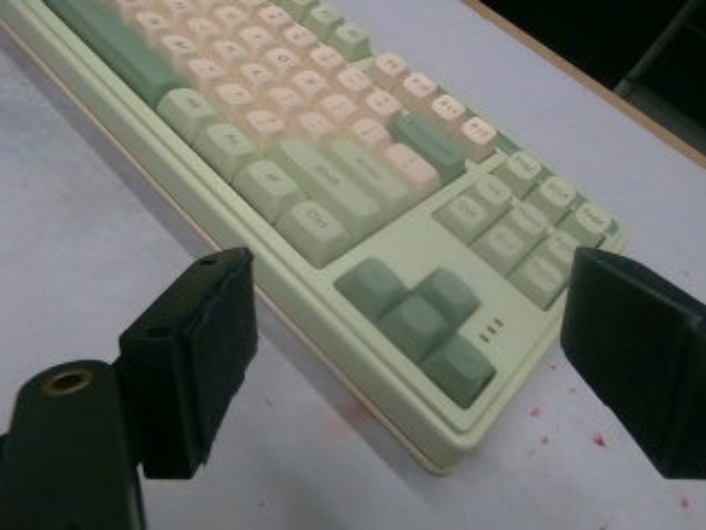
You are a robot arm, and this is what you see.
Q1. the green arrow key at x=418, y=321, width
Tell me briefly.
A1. Just about 0.7 inches.

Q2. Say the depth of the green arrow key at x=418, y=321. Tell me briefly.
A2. Looks like 6.0 inches.

